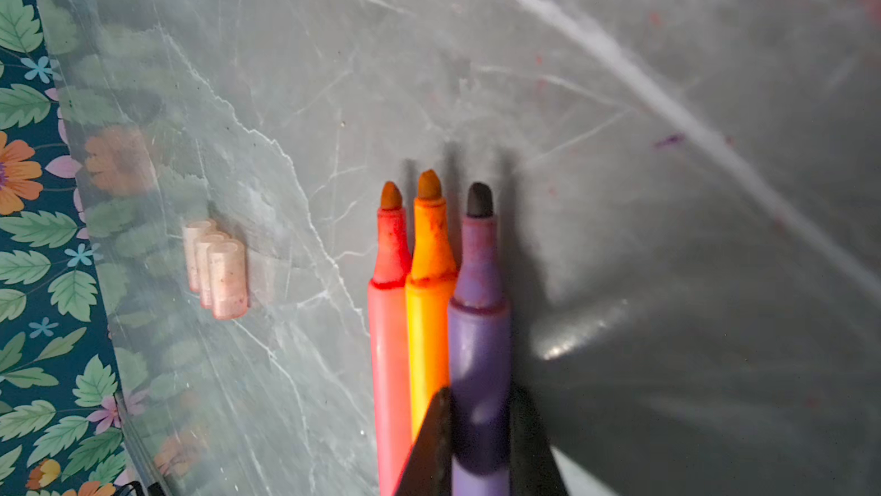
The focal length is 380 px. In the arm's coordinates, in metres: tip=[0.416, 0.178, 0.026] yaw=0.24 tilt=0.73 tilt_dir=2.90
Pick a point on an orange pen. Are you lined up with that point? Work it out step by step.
Orange pen: pixel (427, 324)
Spot straight below the gripper: (496, 387)
Offset right in the picture ≈ -0.010 m
Offset up in the picture ≈ 0.020 m
Picture right, in the arm's axes = (cos(yaw), sin(yaw)) = (cos(0.24), sin(0.24)) = (0.971, 0.238)
Picture up, in the arm's axes = (-sin(yaw), cos(yaw)) = (-0.238, 0.971)
Move = offset right × picture right + offset up × picture up = -0.010 × (0.971, 0.238) + 0.020 × (-0.238, 0.971) = (-0.014, 0.017) m
Target = tip + move = (0.416, 0.178) + (-0.014, 0.017) = (0.402, 0.195) m
Distance to move = √((-0.014)² + 0.017²) = 0.022 m
Lined up (within 0.02 m)? 0.022 ≥ 0.02, so no
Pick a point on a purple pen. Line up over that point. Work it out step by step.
Purple pen: pixel (479, 335)
Spot straight below the gripper: (496, 387)
Offset right in the picture ≈ 0.006 m (measured in the arm's xy plane; from this camera angle, the point appears left of the landing spot)
Offset up in the picture ≈ 0.022 m
Picture right, in the arm's axes = (cos(yaw), sin(yaw)) = (cos(0.24), sin(0.24)) = (0.971, 0.238)
Picture up, in the arm's axes = (-sin(yaw), cos(yaw)) = (-0.238, 0.971)
Move = offset right × picture right + offset up × picture up = 0.006 × (0.971, 0.238) + 0.022 × (-0.238, 0.971) = (0.001, 0.023) m
Target = tip + move = (0.416, 0.178) + (0.001, 0.023) = (0.417, 0.201) m
Distance to move = √(0.001² + 0.023²) = 0.023 m
Lined up before moving (within 0.02 m)? 0.023 ≥ 0.02, so no
